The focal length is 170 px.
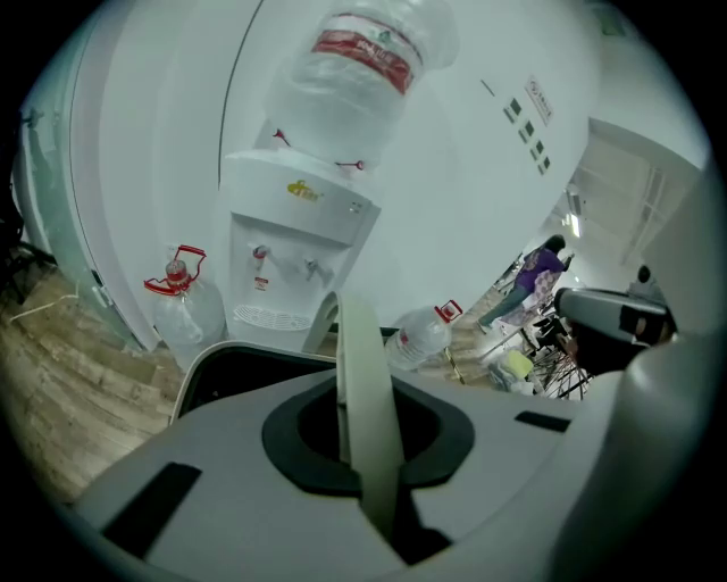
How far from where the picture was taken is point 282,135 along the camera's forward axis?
254 millimetres

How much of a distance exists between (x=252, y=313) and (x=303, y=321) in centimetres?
14.6

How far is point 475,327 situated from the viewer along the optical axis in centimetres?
191.9

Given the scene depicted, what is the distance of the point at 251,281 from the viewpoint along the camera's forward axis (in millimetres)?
376

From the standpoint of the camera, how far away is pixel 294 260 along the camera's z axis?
360 millimetres

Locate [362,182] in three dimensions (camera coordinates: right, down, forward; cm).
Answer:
(0.1, -23.9, 35.1)

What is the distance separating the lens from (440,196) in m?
0.571

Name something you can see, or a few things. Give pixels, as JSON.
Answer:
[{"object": "handle strip", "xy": [360, 388]}]

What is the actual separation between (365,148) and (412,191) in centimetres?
30.4

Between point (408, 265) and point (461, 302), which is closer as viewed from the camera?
point (408, 265)

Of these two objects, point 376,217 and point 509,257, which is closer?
point 376,217

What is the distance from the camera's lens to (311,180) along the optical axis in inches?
9.57

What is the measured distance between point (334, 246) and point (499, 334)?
2.722m

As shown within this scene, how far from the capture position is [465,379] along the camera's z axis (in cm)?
119.9

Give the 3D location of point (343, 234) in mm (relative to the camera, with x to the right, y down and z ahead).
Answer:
(-36, -103, 322)

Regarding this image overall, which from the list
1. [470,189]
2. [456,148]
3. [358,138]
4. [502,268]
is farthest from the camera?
[502,268]

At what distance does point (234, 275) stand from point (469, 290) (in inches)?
48.56

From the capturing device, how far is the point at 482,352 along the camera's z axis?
5.205 ft
